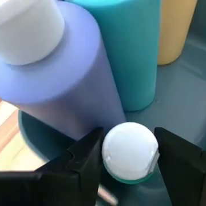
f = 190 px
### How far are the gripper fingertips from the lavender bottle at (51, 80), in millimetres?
62 mm

